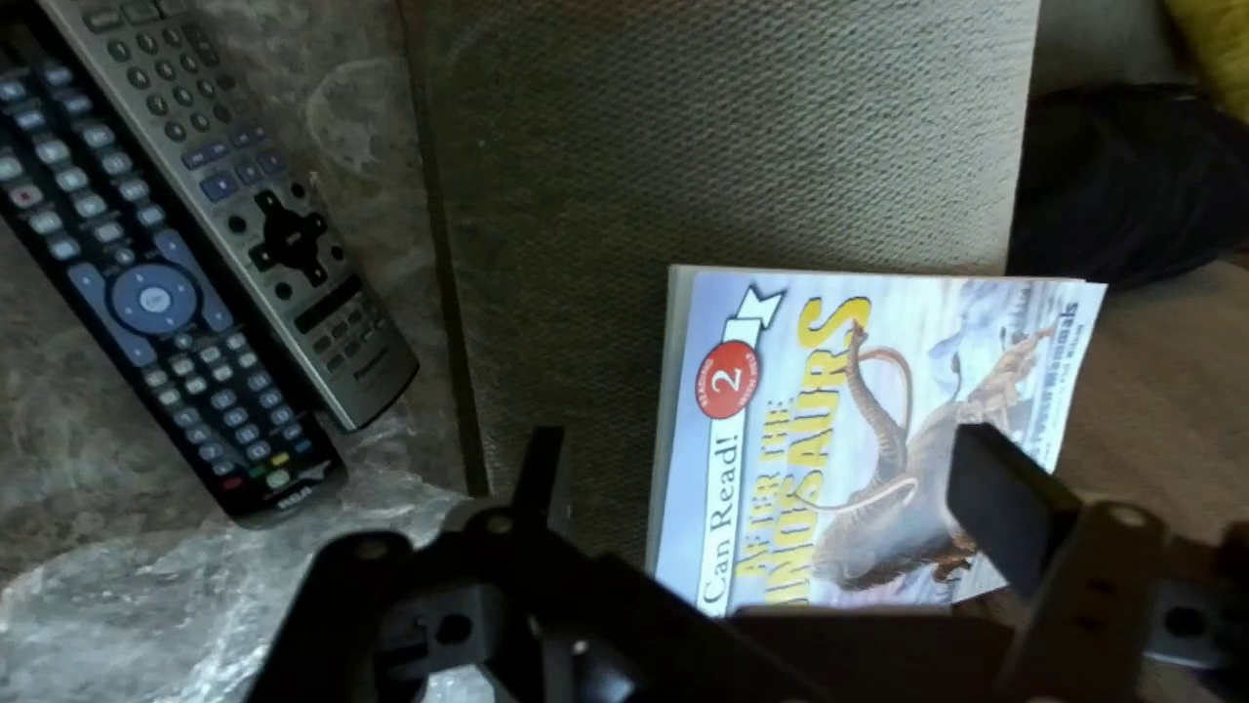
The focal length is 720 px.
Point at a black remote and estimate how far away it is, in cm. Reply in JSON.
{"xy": [98, 221], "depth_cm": 22.7}
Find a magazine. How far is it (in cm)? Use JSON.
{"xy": [830, 367], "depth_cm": 24.6}
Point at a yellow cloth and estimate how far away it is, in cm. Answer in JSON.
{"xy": [1221, 30], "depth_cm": 63.8}
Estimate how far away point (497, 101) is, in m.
0.229
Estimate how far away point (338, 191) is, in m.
0.284
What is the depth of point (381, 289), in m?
0.304
